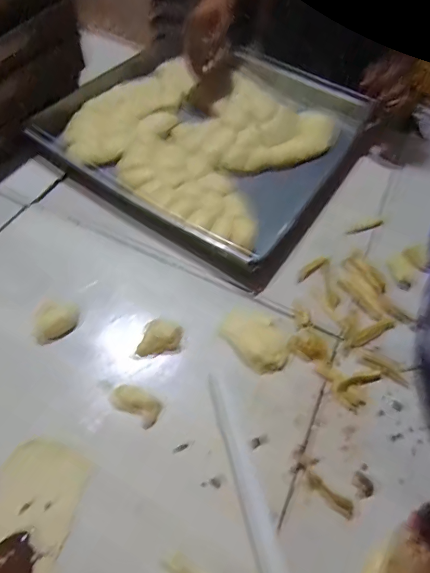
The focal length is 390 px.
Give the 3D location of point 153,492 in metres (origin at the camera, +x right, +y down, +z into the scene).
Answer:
(-0.064, 0.216, 0.404)

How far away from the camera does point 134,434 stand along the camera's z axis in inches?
16.72

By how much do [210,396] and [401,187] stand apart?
504mm

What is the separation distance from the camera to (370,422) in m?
0.45

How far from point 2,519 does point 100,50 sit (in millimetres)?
742

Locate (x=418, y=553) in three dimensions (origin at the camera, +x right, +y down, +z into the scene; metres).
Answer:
(0.208, 0.272, 0.393)

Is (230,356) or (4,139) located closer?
(230,356)

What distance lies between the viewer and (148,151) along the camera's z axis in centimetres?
64.2

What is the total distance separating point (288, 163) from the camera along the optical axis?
0.67 meters

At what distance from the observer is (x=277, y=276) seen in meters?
0.56

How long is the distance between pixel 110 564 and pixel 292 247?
1.486ft

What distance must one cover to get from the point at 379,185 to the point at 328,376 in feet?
1.24

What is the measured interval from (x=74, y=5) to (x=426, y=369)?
30.81 inches

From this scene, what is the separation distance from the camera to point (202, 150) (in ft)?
2.17

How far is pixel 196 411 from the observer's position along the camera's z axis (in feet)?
1.44

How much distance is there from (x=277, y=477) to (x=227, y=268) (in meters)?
0.27

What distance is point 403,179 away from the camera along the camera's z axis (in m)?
0.69

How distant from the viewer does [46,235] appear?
1.847 feet

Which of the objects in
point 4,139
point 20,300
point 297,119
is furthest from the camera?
point 297,119

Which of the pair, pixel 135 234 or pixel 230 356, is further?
pixel 135 234

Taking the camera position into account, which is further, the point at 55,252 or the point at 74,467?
the point at 55,252

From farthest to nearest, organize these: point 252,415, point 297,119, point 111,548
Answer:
point 297,119 → point 252,415 → point 111,548

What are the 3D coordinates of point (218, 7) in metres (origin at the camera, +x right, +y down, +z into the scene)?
(0.007, -0.487, 0.673)
